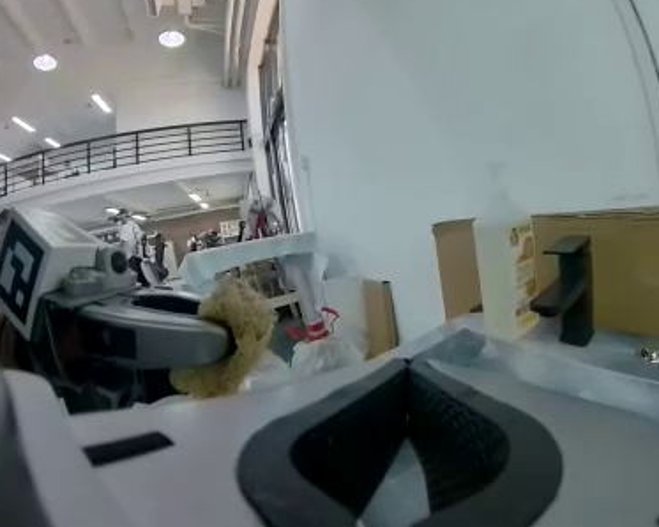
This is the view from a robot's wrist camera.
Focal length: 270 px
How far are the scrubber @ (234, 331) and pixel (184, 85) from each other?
7.097 meters
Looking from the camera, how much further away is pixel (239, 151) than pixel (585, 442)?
5.593 meters
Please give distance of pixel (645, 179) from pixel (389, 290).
0.968 meters
